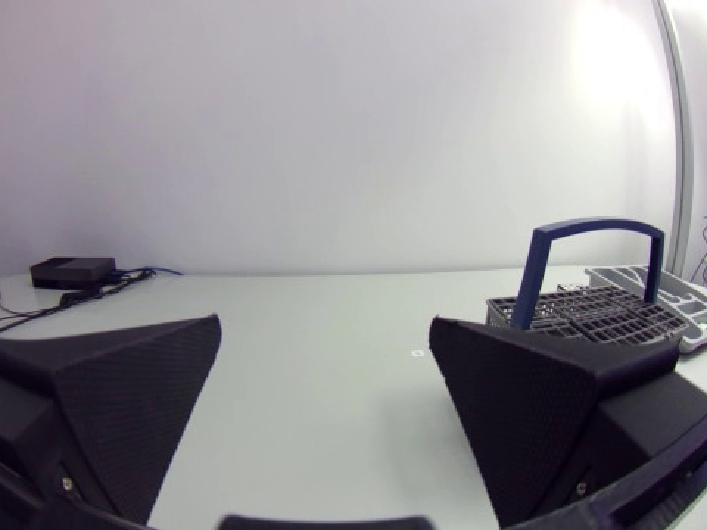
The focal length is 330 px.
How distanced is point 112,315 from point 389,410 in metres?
0.524

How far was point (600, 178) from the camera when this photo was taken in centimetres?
84.0

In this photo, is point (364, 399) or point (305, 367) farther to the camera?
point (305, 367)

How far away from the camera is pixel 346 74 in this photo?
68.3 centimetres

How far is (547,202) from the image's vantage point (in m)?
0.838

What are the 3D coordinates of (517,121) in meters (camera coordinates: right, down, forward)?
(0.450, -0.373, 0.760)

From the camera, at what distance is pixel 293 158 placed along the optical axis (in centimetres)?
72.8

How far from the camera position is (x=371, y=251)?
81.7cm

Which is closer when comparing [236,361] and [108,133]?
[236,361]

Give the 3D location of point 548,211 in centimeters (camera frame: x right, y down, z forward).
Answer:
(57.2, -14.4, 84.6)

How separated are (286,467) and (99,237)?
824 millimetres

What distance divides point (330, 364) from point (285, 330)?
0.122 meters

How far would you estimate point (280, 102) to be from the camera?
0.685m

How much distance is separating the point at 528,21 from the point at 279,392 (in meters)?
1.077

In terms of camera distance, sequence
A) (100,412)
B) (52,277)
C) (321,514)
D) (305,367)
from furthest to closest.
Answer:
1. (52,277)
2. (305,367)
3. (321,514)
4. (100,412)

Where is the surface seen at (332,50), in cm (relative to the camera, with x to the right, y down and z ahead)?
(-4.1, -49.6, 66.0)

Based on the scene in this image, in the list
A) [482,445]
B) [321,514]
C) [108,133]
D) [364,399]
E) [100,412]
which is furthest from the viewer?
[108,133]

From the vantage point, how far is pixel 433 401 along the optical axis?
13.98 inches

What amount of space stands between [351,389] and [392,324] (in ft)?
0.629

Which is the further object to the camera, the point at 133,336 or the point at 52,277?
the point at 52,277

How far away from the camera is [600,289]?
0.343 m

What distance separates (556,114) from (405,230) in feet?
1.893

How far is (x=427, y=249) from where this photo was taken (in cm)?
83.3
